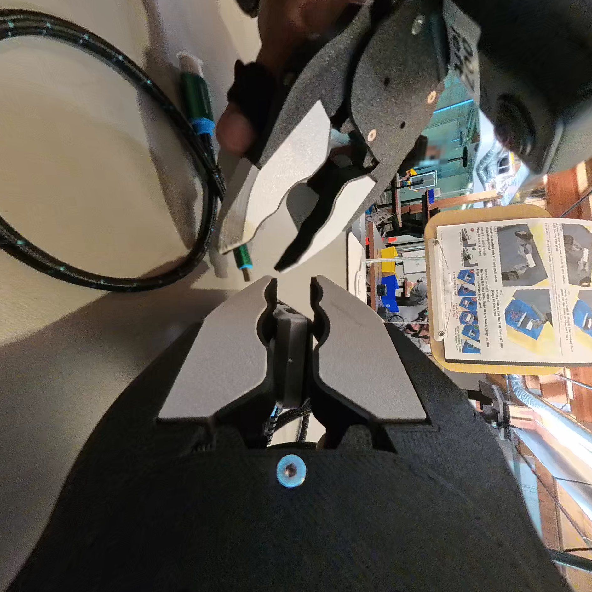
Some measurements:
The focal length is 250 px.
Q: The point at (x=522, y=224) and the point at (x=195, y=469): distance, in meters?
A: ~0.682 m
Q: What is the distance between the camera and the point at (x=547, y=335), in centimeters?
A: ~48.1 cm
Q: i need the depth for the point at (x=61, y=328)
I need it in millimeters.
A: ~104 mm
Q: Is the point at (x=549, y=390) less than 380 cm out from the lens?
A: Nope
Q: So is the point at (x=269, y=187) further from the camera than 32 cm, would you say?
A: Nope
